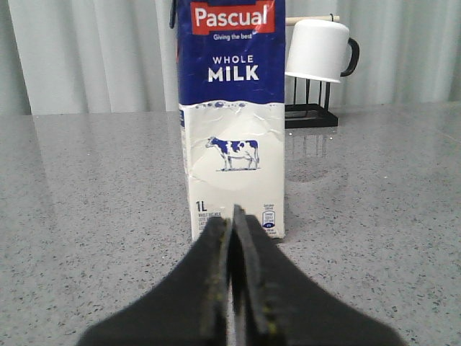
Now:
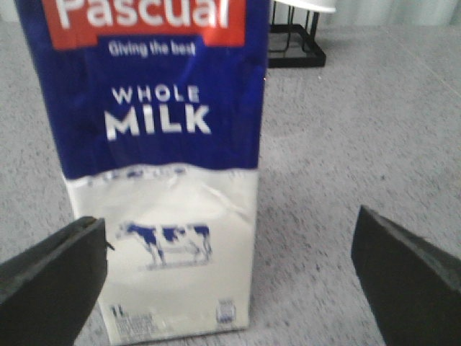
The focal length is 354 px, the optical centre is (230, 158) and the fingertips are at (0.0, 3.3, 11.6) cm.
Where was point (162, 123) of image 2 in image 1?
[234, 75]
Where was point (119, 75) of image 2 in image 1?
[217, 50]
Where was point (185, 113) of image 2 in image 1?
[246, 69]
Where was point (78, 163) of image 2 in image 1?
[193, 96]
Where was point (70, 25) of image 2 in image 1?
[199, 25]
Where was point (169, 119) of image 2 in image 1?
[238, 73]
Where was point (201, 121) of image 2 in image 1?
[253, 73]
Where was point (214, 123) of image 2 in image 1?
[260, 74]
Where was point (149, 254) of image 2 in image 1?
[223, 160]
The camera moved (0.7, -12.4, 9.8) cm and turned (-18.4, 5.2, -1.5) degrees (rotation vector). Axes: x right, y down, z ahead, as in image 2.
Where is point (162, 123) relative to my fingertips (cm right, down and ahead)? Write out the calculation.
Same point in image 1: (234, 75)
Lens distortion: small
Without the rotation = (234, 75) rotated by (18.4, -5.2, 1.5) degrees = (204, -61)
Shift in y = -61 − 123 = -184 px
Pixels from centre = -61 − 158 = -219 px
Depth = (focal length × move down − pixels from centre × move ahead) / shift = (354 × (-12.4) − (-219) × 9.8) / (-184) = (-4389.6 − (-2146.2)) / (-184) = -2243.4 / (-184) = 12.2 cm
Right of the camera = (x − centre x) × depth / focal length = (162 − 230) × 12.2 / 354 = -2.3 cm
Down from the camera = (y − centre y) × depth / focal length = (123 − 158) × 12.2 / 354 = -1.2 cm
Offset = (right, down, depth) − fingertips = (-2.3, -1.2, 12.2) − (0.0, 3.3, 11.6) = (-2.3, -4.5, 0.6) cm
Is that point where the fingertips would close? no
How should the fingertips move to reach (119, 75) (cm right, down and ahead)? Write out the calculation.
Same point in image 1: (217, 50)
Lens distortion: small
Without the rotation = (217, 50) rotated by (18.4, -5.2, 1.5) degrees = (184, -96)
Shift in y = -96 − 75 = -171 px
Pixels from centre = -96 − 158 = -254 px
Depth = (focal length × move down − pixels from centre × move ahead) / shift = (354 × (-12.4) − (-254) × 9.8) / (-171) = (-4389.6 − (-2489.2)) / (-171) = -1900.4 / (-171) = 11.1 cm
Right of the camera = (x − centre x) × depth / focal length = (119 − 230) × 11.1 / 354 = -3.5 cm
Down from the camera = (y − centre y) × depth / focal length = (75 − 158) × 11.1 / 354 = -2.6 cm
Offset = (right, down, depth) − fingertips = (-3.5, -2.6, 11.1) − (0.0, 3.3, 11.6) = (-3.5, -5.9, -0.5) cm
Is that point where the fingertips would close? no
